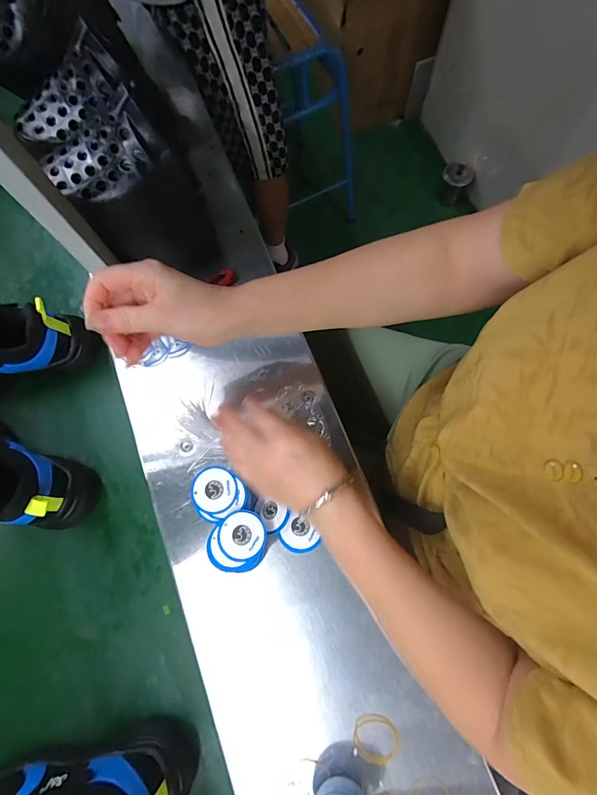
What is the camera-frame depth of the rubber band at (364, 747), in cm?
37.7
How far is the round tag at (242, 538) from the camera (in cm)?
39.6
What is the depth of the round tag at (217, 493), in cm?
41.3
